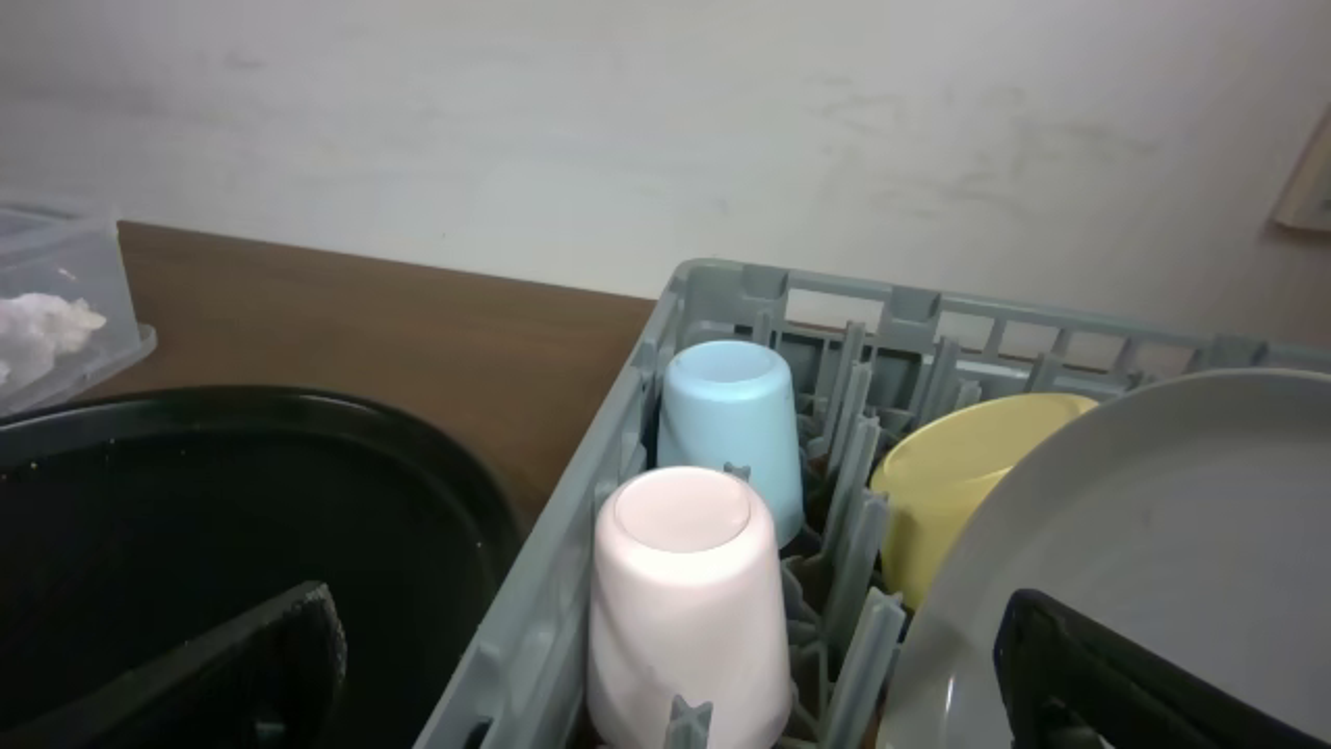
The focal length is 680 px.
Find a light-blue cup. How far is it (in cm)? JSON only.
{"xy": [728, 396], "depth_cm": 28.6}
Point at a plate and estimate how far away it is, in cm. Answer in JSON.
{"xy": [1157, 519], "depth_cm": 19.3}
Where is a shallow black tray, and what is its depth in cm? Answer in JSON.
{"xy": [196, 498], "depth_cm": 35.1}
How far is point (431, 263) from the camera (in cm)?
67.0
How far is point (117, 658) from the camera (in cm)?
26.7
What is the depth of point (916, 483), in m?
0.275
